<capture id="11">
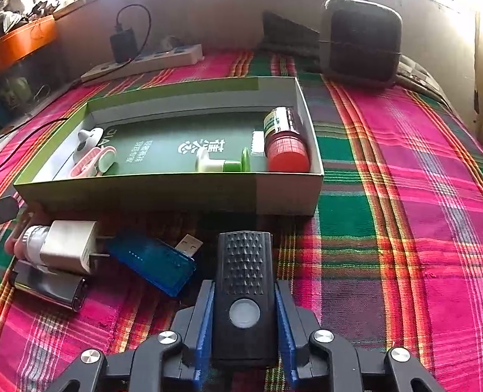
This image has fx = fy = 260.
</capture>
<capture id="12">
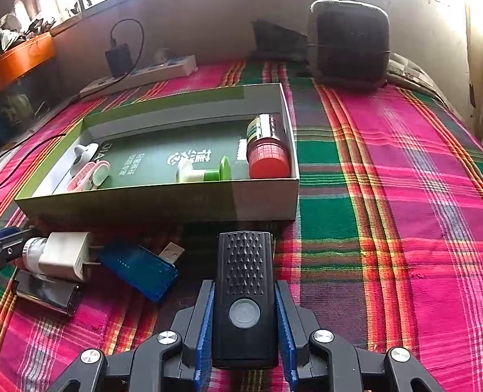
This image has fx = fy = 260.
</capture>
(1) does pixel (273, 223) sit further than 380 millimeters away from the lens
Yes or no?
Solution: no
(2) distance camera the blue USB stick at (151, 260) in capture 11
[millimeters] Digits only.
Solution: 128
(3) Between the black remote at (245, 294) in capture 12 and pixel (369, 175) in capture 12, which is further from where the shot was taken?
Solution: pixel (369, 175) in capture 12
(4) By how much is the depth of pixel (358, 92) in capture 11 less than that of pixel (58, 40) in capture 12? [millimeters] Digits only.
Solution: 149
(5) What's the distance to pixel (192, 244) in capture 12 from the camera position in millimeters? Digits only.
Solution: 159
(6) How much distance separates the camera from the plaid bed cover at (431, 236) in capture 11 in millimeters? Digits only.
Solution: 143
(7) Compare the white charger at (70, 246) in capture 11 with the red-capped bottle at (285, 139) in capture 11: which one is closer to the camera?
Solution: white charger
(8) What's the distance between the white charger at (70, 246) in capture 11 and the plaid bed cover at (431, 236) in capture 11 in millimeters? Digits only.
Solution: 239
